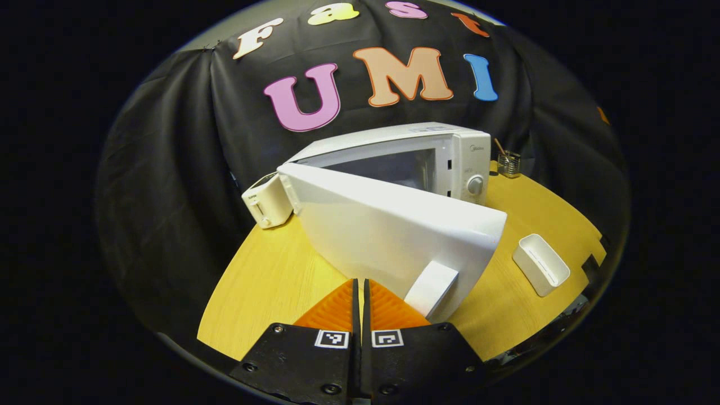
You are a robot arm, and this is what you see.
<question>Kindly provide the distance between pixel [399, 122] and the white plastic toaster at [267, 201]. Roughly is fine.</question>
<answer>546 mm.</answer>
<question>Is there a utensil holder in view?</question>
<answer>Yes.</answer>
